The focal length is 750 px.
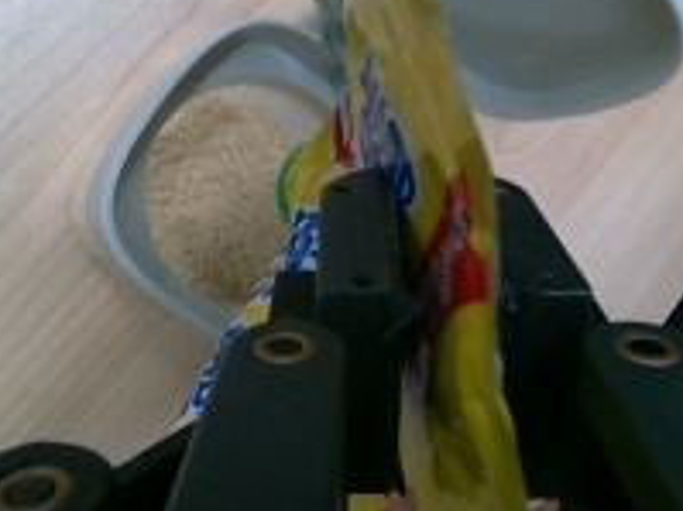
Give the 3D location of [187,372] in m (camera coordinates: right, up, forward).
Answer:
(-0.057, -0.042, 0.275)

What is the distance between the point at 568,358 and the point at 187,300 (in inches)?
7.82

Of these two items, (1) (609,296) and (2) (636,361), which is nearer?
(2) (636,361)

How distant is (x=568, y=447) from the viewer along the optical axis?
8.4 centimetres

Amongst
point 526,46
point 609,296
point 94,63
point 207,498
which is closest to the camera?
point 207,498

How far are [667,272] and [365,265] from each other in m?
0.322

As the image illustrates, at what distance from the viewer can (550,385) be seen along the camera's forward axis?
0.276 ft

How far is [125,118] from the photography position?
0.857 feet

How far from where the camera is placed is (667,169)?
36.3 centimetres

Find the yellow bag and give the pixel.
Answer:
[406,101]

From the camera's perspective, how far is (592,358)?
0.075 metres

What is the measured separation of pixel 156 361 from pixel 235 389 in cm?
21.0

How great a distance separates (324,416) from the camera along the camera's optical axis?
0.066 meters

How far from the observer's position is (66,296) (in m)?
0.257

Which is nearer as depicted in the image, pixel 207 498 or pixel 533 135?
pixel 207 498

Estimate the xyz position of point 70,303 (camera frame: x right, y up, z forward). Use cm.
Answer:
(-9.3, -1.6, 25.7)

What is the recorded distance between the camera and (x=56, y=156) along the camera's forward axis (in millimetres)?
253
